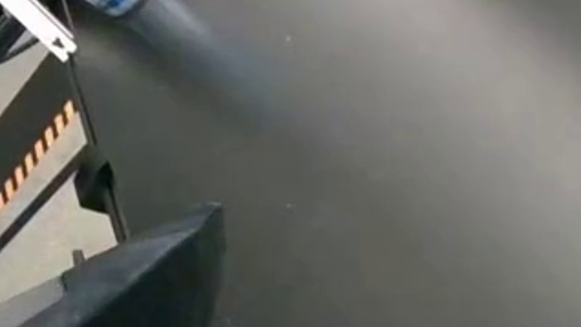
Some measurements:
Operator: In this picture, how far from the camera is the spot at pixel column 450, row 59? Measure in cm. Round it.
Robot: 29 centimeters
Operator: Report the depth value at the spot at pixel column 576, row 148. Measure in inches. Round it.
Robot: 9 inches
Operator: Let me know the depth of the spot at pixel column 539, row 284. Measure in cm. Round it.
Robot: 23 centimeters
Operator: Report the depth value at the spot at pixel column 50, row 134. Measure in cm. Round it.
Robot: 237 centimeters
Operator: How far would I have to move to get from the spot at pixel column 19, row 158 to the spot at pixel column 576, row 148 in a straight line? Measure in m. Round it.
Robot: 2.52 meters
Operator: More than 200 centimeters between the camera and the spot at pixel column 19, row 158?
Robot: yes
